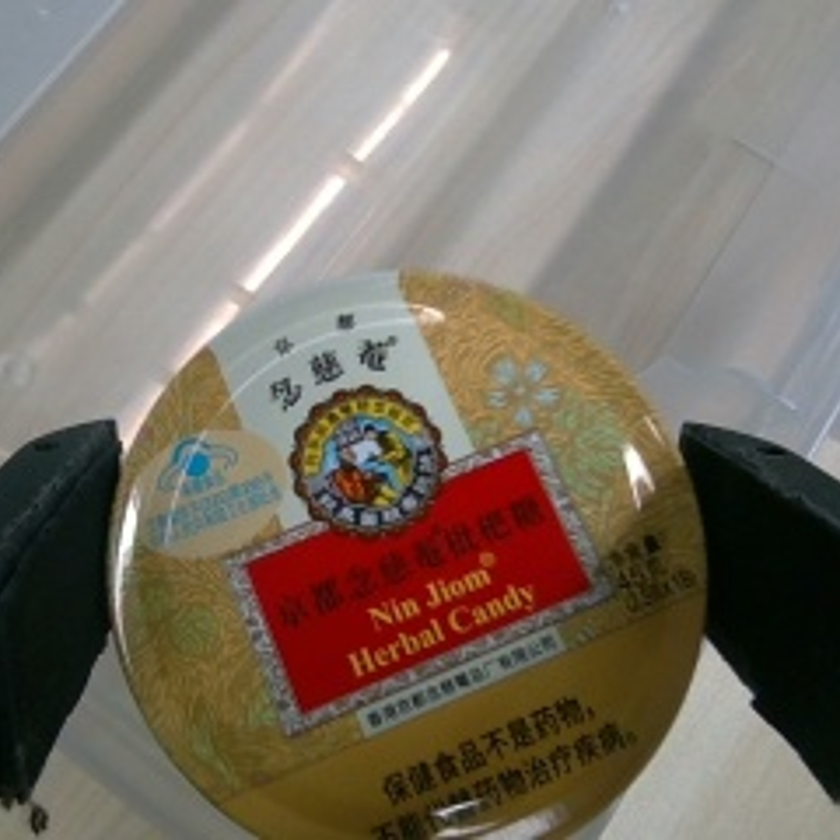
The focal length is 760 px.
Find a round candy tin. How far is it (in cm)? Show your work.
Location: (407, 565)
Endpoints: (117, 554), (701, 554)
Span in pixels = 701 - 117 = 584 px
Real span ~ 6.3 cm
Depth = focal length * real span / span in pixels = 760 * 6.3 / 584 = 8.2 cm
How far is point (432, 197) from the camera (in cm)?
22.9
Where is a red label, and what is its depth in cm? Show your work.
Location: (376, 603)
Endpoints: (273, 637), (569, 519)
Span in pixels = sqrt((569 - 273)**2 + (637 - 519)**2) = 319 px
Real span ~ 3.4 cm
Depth = focal length * real span / span in pixels = 760 * 3.4 / 319 = 8.1 cm
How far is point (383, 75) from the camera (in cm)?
23.8
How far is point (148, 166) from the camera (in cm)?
23.0
